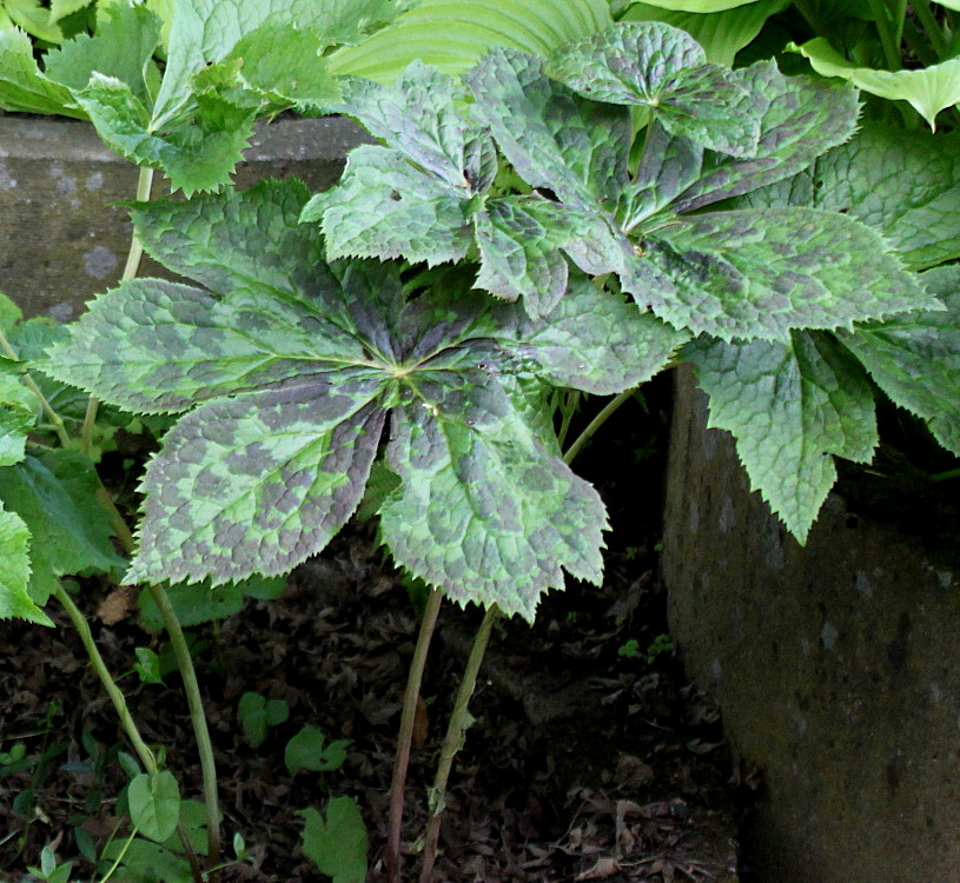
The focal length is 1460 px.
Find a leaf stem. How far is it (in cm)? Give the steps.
Position in the image: (125, 277)
Opposite edges: (83, 451), (151, 168)
Size in pixels = √((151 - 83)² + (451 - 168)²) = 291 px
Real size ≈ 15.4 cm
Depth = focal length · real size / size in pixels = 1460 · 15.4 / 291 = 77.3 cm
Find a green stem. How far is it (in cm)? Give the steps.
Position in the image: (194, 719)
Opposite edges: (157, 585), (213, 880)
Size in pixels = √((213 - 157)² + (880 - 585)²) = 300 px
Real size ≈ 17.8 cm
Depth = focal length · real size / size in pixels = 1460 · 17.8 / 300 = 86.6 cm
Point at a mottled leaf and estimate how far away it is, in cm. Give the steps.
Position in the image: (778, 272)
Opposite edges: (648, 258), (935, 300)
Size in pixels = √((935 - 648)² + (300 - 258)²) = 290 px
Real size ≈ 13.7 cm
Depth = focal length · real size / size in pixels = 1460 · 13.7 / 290 = 69.0 cm
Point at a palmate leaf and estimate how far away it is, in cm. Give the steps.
Position in the image: (338, 399)
Opposite edges: (74, 338), (597, 498)
Size in pixels = √((597 - 74)² + (498 - 338)²) = 547 px
Real size ≈ 25.8 cm
Depth = focal length · real size / size in pixels = 1460 · 25.8 / 547 = 68.9 cm
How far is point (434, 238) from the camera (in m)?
0.674
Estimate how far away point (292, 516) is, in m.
0.669
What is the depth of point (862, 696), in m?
0.890
